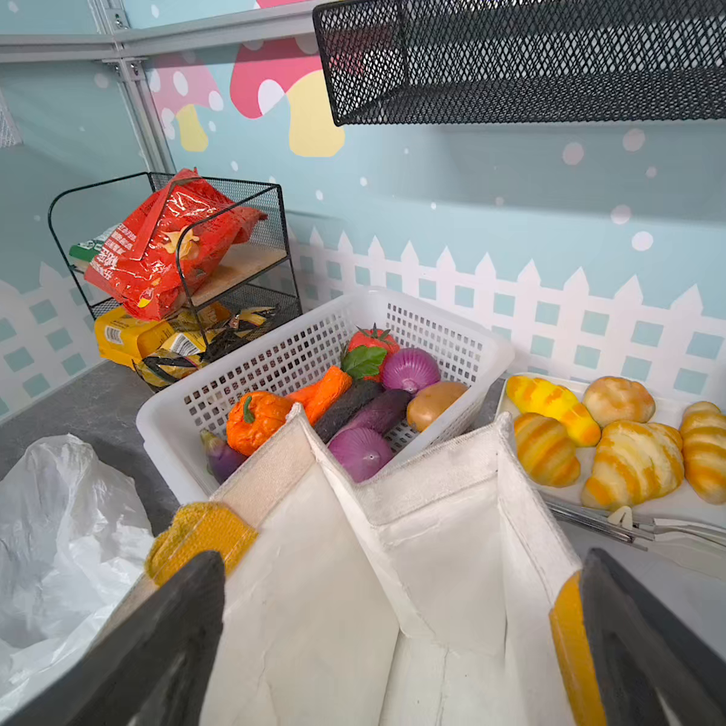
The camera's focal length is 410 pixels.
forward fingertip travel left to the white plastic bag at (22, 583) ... 174 millimeters
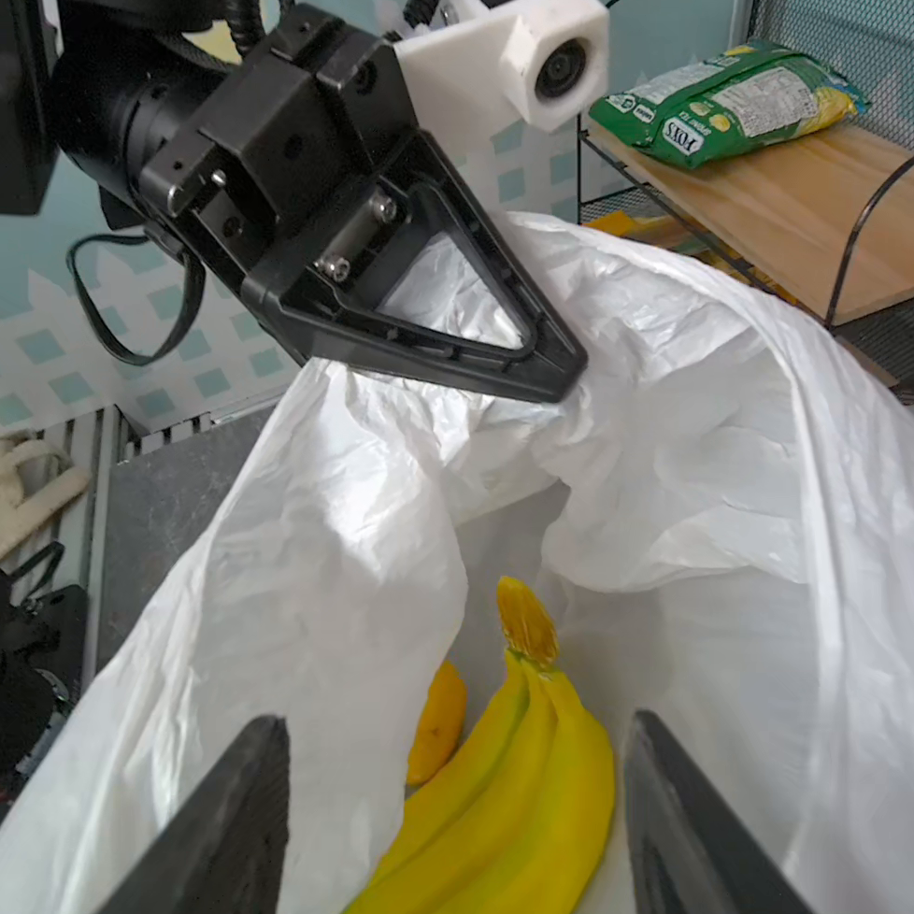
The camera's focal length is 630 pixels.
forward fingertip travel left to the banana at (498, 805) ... 102 millimeters
